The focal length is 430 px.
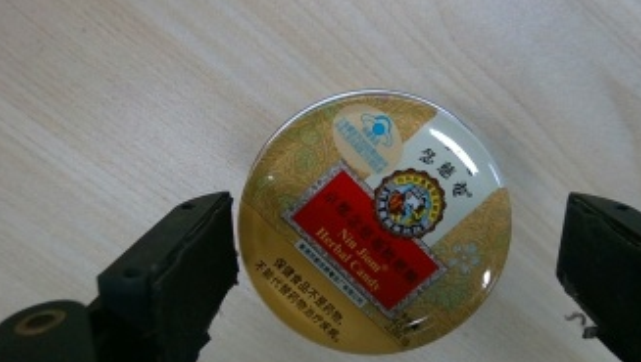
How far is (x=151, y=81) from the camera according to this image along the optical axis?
126 mm

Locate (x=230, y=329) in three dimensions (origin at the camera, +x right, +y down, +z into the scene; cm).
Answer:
(-2.9, 4.9, 14.2)

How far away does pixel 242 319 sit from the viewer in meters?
0.14

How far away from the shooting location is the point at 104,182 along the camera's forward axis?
13.4 cm

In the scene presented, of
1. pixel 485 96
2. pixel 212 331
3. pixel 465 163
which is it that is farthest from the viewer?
pixel 212 331

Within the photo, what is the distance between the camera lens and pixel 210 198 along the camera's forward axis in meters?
0.09

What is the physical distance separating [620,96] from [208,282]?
12.5cm

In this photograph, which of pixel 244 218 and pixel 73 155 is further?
pixel 73 155

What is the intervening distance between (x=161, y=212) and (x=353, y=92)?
2.72 inches

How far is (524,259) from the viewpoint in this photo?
131mm

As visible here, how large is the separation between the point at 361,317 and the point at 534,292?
0.06 m

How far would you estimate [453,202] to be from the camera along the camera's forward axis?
104mm

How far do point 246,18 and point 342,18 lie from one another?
2.7cm

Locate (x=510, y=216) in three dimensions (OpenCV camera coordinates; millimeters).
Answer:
(48, 9, 104)

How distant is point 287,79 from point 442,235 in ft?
0.20

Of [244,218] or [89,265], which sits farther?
[89,265]

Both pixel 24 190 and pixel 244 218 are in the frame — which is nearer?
pixel 244 218

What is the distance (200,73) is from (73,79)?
0.04 m

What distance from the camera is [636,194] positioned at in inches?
4.94

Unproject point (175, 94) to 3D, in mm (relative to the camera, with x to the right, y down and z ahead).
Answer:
(-41, -25, 127)

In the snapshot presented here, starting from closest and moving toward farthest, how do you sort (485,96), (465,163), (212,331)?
(465,163) → (485,96) → (212,331)

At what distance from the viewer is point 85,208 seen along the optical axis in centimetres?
13.6

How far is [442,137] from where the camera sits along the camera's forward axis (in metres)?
0.10
